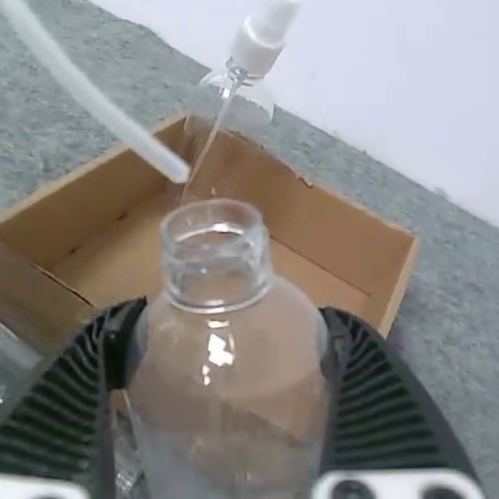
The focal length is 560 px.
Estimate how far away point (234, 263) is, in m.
0.108
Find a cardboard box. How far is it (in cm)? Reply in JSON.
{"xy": [73, 251], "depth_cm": 27.5}
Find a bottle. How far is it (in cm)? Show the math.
Location: (226, 393)
Edge pixels: (134, 348), (326, 348)
Size in pixels = 326 - 134 = 192 px
Actual size ≈ 3.8 cm
Distance from the camera = focal length * actual size / size in pixels = 560 * 3.8 / 192 = 11.1 cm
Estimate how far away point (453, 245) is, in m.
0.363
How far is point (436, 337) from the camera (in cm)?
29.7
